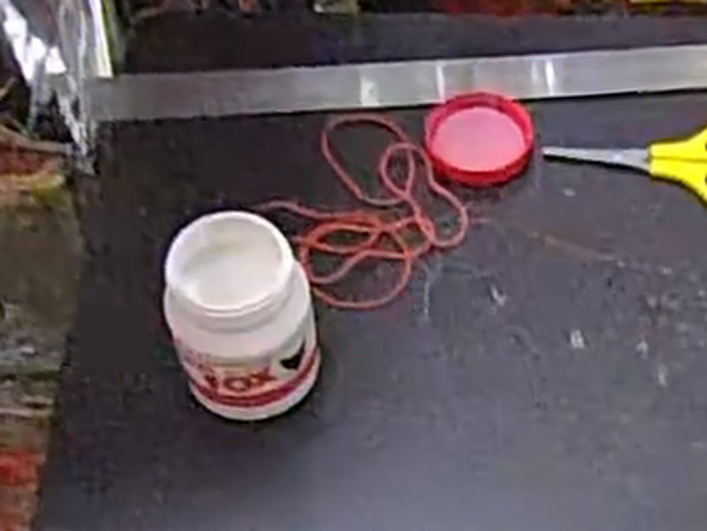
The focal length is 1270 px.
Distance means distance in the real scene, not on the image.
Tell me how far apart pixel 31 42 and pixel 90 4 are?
0.045 m

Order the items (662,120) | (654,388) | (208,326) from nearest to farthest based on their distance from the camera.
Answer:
(208,326), (654,388), (662,120)

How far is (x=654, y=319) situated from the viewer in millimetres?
574

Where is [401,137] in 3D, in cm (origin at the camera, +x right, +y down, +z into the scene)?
(2.5, -6.4, 63.9)

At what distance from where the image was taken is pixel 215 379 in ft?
1.737

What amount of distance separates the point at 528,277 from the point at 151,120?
21.8 centimetres

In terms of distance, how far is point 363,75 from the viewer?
66.5 cm

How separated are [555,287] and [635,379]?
0.058 m

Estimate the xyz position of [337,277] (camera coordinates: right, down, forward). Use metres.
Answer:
(-0.007, 0.006, 0.595)

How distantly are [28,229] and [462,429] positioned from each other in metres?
0.289

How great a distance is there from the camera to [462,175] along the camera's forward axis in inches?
24.37

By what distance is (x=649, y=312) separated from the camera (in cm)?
57.6

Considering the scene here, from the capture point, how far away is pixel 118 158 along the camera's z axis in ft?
2.249

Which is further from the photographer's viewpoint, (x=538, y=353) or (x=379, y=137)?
(x=379, y=137)

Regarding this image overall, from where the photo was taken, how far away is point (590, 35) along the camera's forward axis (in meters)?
0.667

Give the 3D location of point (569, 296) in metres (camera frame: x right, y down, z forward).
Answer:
(0.101, 0.014, 0.585)

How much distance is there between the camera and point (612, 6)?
1414 millimetres

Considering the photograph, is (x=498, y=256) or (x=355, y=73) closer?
(x=498, y=256)

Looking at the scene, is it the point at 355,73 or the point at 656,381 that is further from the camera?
the point at 355,73

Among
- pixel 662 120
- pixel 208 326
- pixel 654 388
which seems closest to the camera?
pixel 208 326

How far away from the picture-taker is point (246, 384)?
0.529 metres

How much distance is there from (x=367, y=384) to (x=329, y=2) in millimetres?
838

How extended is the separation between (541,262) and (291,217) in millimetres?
122
